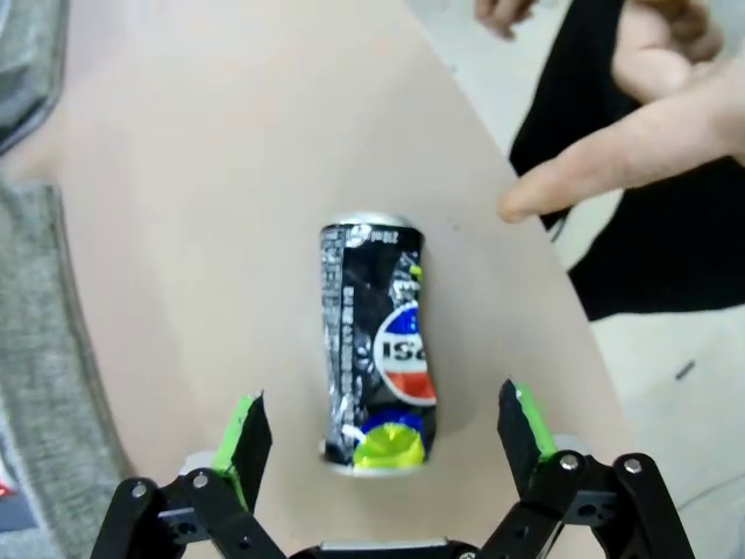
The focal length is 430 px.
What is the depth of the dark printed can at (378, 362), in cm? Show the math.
True size ≈ 10.9 cm
Opposite edges: (378, 214), (378, 474)
Apparent size = 474 − 214 = 260 px
Depth = focal length × true size ÷ apparent size = 430 × 10.9 ÷ 260 = 18.0 cm
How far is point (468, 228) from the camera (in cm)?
22.6
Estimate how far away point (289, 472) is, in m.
0.21
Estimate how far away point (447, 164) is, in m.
0.23
